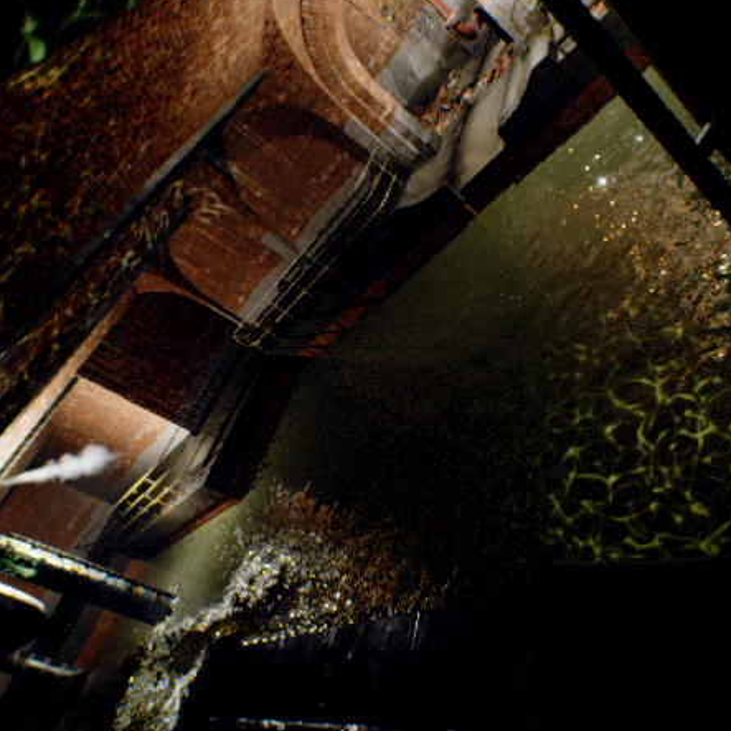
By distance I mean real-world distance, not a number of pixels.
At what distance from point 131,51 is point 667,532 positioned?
33.2ft

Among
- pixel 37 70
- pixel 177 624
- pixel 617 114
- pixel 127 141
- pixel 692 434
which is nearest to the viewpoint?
pixel 37 70

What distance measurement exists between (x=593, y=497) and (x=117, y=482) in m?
19.8

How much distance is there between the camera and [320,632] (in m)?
5.55

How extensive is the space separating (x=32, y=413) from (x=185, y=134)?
31.7 feet

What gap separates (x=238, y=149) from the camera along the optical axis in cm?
1549

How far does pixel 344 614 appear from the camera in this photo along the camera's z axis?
1515 cm

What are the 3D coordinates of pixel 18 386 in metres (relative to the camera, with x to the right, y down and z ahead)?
(-6.64, 0.43, 11.04)

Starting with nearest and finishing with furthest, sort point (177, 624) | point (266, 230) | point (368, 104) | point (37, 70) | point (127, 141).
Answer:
point (37, 70), point (127, 141), point (368, 104), point (177, 624), point (266, 230)

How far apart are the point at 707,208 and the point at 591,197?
2376 millimetres

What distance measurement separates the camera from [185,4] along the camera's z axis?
6487 millimetres

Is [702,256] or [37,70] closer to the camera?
[37,70]

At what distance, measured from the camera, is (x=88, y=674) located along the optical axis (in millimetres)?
13966

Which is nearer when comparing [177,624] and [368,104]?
[368,104]

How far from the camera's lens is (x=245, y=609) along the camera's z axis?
20.9 metres

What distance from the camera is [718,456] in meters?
8.33

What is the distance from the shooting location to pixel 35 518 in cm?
2359

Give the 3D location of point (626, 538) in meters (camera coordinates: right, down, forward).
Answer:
(4.72, 3.13, 9.01)

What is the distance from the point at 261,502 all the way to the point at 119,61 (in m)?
12.4

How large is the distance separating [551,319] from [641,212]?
3.41 m

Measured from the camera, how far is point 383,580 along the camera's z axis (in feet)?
47.4

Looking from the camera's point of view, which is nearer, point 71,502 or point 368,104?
point 368,104

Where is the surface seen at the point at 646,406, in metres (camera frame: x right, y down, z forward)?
(5.80, 0.86, 10.30)
